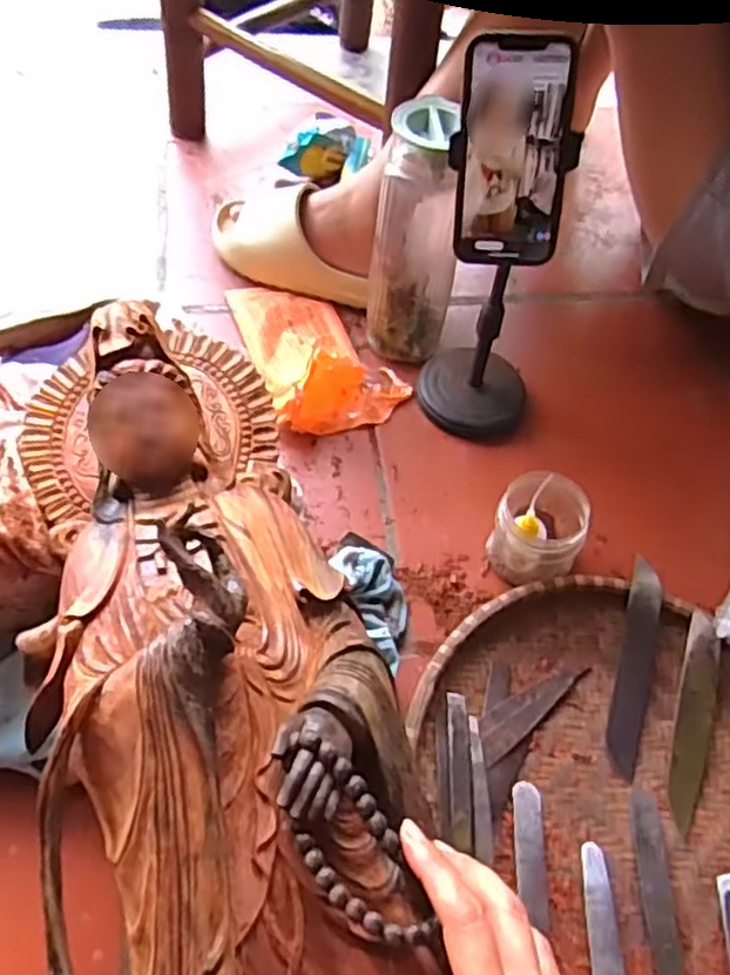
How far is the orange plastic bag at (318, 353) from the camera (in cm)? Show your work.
Edges: (231, 289), (366, 425)
True size ≈ 19.7 cm
Apparent size = √((366 − 231)² + (425 − 289)²) = 192 px
Focal length ≈ 760 px
Depth = focal length × true size ÷ apparent size = 760 × 19.7 ÷ 192 = 78.0 cm
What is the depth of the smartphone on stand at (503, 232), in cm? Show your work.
Edges: (531, 33), (472, 441)
True size ≈ 35.5 cm
Apparent size = √((531 − 472)² + (441 − 33)²) = 412 px
Depth = focal length × true size ÷ apparent size = 760 × 35.5 ÷ 412 = 65.5 cm
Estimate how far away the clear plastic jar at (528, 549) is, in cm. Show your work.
Edges: (538, 471), (538, 581)
True size ≈ 9.5 cm
Apparent size = 581 − 471 = 110 px
Depth = focal length × true size ÷ apparent size = 760 × 9.5 ÷ 110 = 65.6 cm
